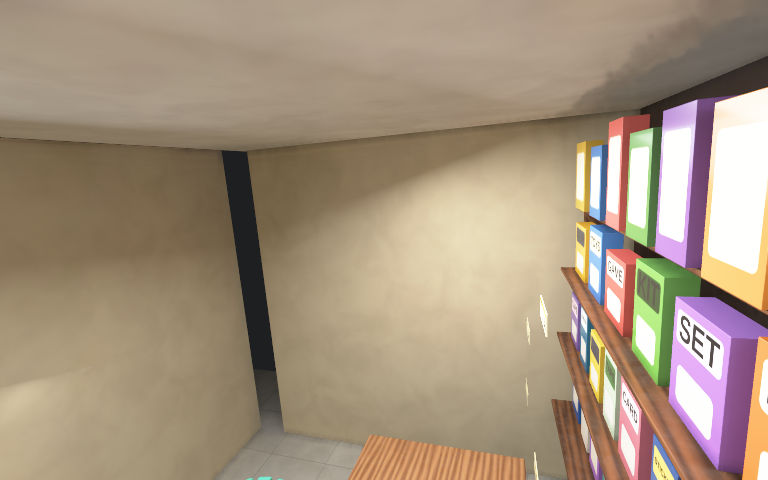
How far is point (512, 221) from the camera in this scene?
2853mm

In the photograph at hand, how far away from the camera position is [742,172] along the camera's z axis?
722mm

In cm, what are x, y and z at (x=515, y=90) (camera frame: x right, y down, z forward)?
(56.4, -64.1, 157.4)

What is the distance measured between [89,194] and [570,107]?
309.1 cm

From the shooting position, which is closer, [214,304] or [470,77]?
[470,77]

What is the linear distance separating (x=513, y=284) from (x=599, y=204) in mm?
1273

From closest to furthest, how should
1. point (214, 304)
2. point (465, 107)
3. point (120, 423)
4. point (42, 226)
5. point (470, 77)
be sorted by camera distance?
point (470, 77)
point (465, 107)
point (42, 226)
point (120, 423)
point (214, 304)

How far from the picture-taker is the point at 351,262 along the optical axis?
10.950ft

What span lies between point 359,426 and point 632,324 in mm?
2946

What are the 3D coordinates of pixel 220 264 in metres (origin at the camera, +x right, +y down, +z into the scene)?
(-1.566, 0.235, 3.515)

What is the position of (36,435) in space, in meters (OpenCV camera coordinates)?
(-2.005, 1.128, 2.117)

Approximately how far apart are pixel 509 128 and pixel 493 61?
1750 mm

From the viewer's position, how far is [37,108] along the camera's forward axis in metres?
1.290

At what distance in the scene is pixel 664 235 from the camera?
1.073 meters

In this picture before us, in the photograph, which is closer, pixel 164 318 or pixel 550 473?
pixel 164 318

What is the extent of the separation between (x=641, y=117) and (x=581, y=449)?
6.281 ft

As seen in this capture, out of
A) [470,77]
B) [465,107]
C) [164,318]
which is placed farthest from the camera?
[164,318]

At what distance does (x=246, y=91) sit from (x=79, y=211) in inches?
73.28

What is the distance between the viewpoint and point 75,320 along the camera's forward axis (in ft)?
7.606

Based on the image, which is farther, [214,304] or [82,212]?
[214,304]

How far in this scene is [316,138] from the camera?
286.1 cm

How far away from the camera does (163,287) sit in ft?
9.587

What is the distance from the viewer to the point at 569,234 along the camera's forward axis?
274.9cm
